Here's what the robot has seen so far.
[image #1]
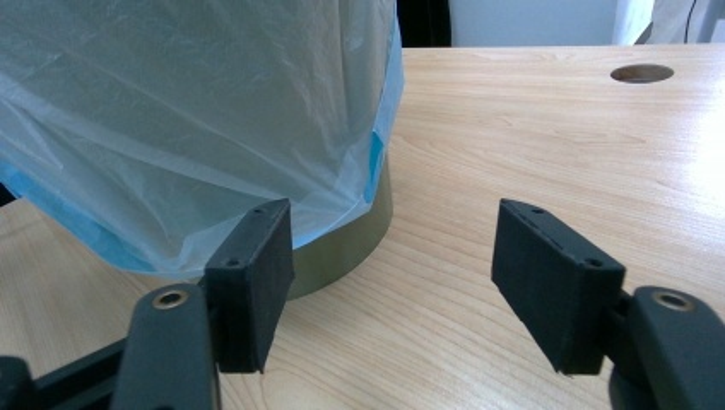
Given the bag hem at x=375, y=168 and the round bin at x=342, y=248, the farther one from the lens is the round bin.
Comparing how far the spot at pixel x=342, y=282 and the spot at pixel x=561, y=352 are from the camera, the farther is the spot at pixel x=342, y=282.
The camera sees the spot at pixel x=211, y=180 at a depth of 6.1 inches.
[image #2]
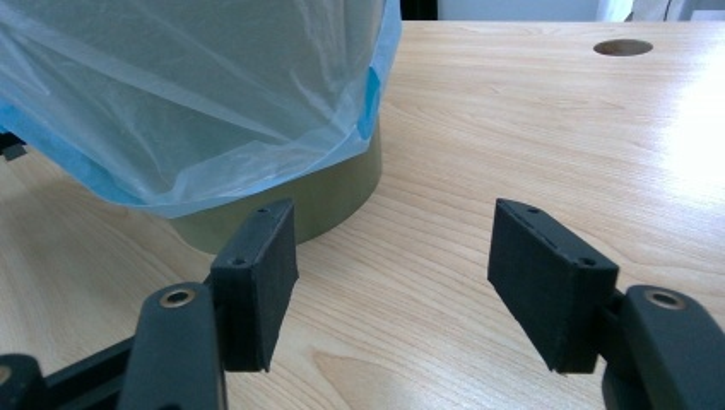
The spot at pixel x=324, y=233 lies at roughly 9.1 inches from the camera.
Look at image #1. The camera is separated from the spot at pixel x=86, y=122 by 5.4 inches.
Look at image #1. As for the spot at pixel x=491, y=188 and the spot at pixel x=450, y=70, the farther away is the spot at pixel x=450, y=70.
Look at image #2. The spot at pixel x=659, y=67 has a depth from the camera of 12.8 inches.
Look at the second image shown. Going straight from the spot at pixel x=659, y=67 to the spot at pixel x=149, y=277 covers 17.2 inches.
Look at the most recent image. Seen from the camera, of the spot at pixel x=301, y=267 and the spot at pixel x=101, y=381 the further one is the spot at pixel x=301, y=267.
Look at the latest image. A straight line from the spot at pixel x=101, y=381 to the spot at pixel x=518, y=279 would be 3.4 inches long.
